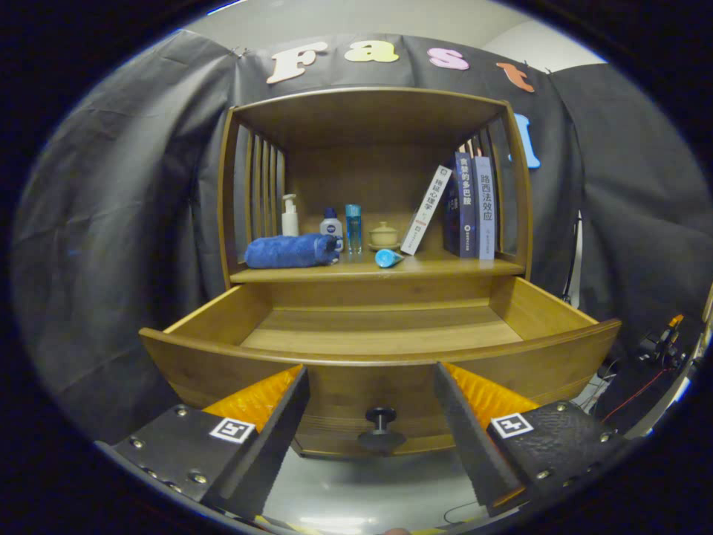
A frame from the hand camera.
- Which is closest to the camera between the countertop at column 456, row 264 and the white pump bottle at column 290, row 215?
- the countertop
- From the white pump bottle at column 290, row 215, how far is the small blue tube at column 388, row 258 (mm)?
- approximately 335 mm
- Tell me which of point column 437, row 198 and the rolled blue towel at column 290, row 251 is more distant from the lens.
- point column 437, row 198
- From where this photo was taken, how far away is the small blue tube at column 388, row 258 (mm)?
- approximately 420 mm
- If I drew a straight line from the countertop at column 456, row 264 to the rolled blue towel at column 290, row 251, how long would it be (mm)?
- approximately 312 mm
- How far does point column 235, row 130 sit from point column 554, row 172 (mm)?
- approximately 1100 mm
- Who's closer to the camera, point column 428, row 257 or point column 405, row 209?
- point column 428, row 257
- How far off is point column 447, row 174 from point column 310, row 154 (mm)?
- approximately 423 mm
